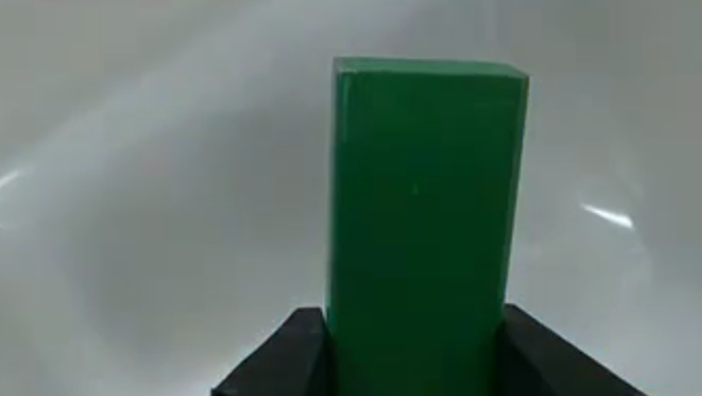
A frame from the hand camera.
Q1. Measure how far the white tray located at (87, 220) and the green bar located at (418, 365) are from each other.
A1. 87 mm

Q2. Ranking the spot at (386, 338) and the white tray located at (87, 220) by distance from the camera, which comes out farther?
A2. the white tray located at (87, 220)

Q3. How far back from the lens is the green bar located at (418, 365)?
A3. 93 mm

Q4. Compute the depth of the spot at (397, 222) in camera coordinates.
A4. 89 mm

